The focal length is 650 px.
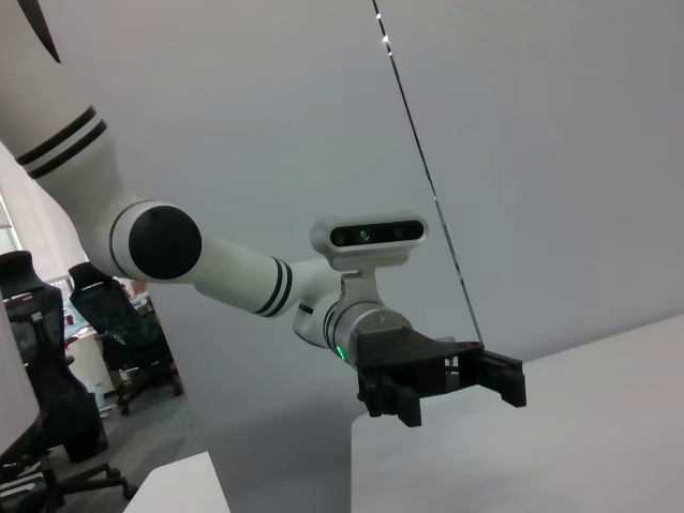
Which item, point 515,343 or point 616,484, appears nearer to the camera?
point 616,484

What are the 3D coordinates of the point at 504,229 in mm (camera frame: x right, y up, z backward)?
(213, 35, -852)

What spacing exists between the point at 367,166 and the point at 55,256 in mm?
4558

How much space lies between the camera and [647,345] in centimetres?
80.9

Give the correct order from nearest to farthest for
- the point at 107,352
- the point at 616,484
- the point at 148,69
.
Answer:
the point at 616,484, the point at 148,69, the point at 107,352

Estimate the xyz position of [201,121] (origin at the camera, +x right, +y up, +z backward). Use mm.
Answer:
(-177, 170, -821)

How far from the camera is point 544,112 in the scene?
32.53 inches

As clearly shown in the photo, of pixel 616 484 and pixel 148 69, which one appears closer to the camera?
pixel 616 484

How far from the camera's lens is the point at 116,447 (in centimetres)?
363.8

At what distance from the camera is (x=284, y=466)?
90.0cm

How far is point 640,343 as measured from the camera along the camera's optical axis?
82.4cm

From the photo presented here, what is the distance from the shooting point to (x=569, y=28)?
31.87 inches

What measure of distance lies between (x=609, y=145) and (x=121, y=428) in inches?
148.94

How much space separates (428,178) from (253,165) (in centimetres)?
22.5

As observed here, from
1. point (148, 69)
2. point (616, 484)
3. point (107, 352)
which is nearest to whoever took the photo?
point (616, 484)

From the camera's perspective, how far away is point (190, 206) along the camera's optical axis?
33.01 inches

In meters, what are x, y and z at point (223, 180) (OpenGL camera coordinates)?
(-0.151, 0.097, -0.833)

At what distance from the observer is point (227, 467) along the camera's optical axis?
0.898 meters

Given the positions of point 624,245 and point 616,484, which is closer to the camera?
point 616,484

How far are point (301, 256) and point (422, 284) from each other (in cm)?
16.6

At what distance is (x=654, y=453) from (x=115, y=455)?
338.9 cm

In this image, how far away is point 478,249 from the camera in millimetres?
856

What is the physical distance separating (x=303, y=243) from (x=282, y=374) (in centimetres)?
18.2
